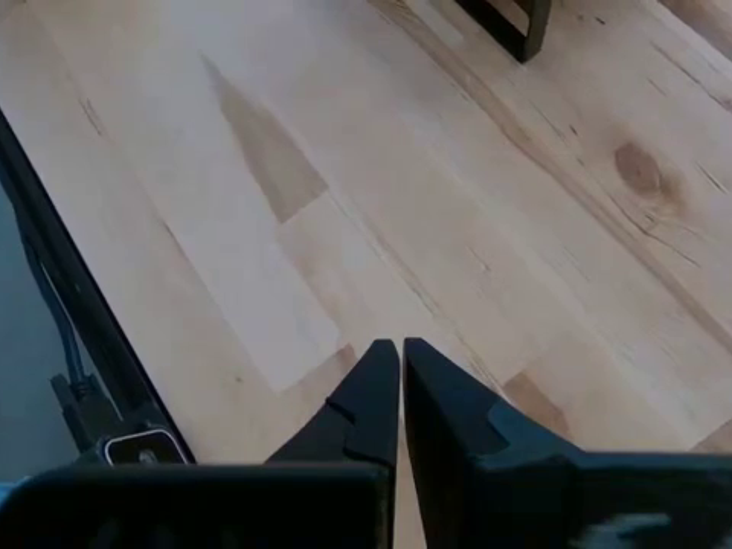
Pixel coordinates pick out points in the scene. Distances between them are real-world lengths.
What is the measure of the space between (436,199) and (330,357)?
93mm

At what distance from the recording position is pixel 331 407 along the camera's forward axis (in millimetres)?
72

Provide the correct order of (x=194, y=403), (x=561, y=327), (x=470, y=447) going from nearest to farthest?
(x=470, y=447) < (x=561, y=327) < (x=194, y=403)

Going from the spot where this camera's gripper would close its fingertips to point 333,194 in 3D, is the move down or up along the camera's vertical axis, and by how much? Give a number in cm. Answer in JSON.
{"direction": "up", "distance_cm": 6.0}

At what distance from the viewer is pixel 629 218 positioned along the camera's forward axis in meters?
0.227

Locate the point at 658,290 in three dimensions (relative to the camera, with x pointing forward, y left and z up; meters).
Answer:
(0.219, -0.127, -0.007)

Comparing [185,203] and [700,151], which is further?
[185,203]

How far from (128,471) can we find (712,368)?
239mm

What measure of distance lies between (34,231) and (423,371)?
0.287 metres

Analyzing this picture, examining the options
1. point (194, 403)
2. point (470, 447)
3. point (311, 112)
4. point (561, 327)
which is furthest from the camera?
point (311, 112)

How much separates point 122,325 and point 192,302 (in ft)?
0.138

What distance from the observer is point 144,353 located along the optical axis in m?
0.255

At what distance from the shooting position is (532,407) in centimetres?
21.8

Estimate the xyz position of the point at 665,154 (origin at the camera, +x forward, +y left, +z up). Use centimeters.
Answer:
(23.0, -13.7, 5.5)

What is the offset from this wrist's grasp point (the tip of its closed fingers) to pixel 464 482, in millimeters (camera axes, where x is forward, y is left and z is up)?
(-48, -5, -7)

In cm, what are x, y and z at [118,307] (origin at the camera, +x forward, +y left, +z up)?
(26.3, 13.4, -1.8)

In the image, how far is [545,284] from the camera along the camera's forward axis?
227 mm

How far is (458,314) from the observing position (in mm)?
231

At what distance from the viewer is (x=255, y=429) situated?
23.7 cm

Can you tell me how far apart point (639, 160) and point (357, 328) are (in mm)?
152

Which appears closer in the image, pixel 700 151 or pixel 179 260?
pixel 700 151

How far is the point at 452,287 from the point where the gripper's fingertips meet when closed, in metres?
0.130

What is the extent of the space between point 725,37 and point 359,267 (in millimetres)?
204

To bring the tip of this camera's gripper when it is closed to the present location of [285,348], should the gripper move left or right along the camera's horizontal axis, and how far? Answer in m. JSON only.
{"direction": "left", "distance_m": 0.047}

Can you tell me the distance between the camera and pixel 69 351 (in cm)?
23.3

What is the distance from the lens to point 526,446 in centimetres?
6.2
